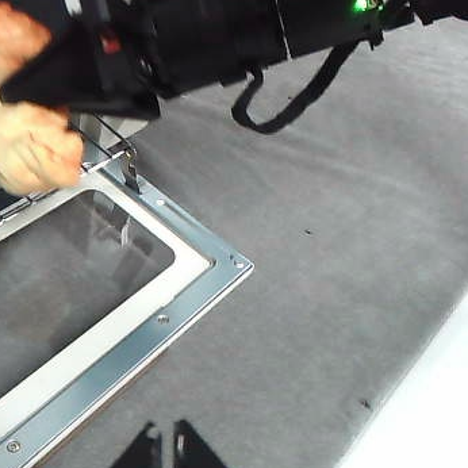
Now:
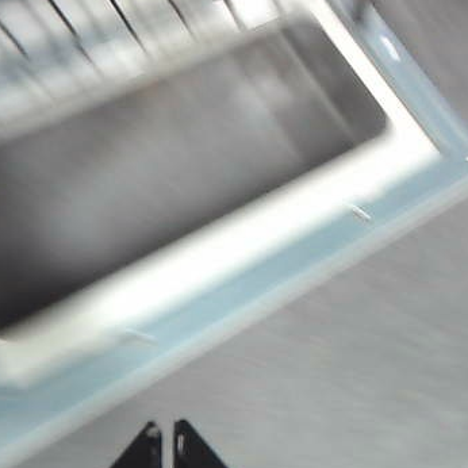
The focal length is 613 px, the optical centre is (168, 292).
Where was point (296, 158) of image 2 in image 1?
[118, 291]
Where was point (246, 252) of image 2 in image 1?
[85, 363]
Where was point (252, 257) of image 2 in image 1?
[90, 366]
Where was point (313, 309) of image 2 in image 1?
[155, 397]
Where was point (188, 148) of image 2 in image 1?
[34, 301]
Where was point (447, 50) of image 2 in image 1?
[214, 193]
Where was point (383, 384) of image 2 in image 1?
[222, 440]
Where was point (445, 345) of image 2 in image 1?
[262, 400]
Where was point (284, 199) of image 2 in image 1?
[107, 320]
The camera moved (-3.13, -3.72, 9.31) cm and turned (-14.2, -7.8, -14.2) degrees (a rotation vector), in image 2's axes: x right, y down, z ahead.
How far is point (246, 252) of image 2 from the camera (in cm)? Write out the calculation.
Same point in image 1: (85, 363)
Lens distortion: small
Without the rotation = (85, 363) rotated by (14.2, 7.8, 14.2) degrees = (172, 199)
Parallax in x = 172 - 246 = -74 px
Pixels from centre = 172 - 168 = 4 px
Depth = (focal length × move right - pixels from centre × move ahead) / parallax = (613 × (-3.13) - 4 × 9.31) / (-74) = (-1918.69 - 37.24) / (-74) = -1955.93 / (-74) = 26.4 cm
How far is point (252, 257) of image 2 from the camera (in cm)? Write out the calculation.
Same point in image 1: (90, 366)
Lens distortion: small
Without the rotation = (90, 366) rotated by (14.2, 7.8, 14.2) degrees = (176, 204)
Parallax in x = 176 - 252 = -76 px
Pixels from centre = 176 - 168 = 8 px
Depth = (focal length × move right - pixels from centre × move ahead) / parallax = (613 × (-3.13) - 8 × 9.31) / (-76) = (-1918.69 - 74.48) / (-76) = -1993.17 / (-76) = 26.2 cm
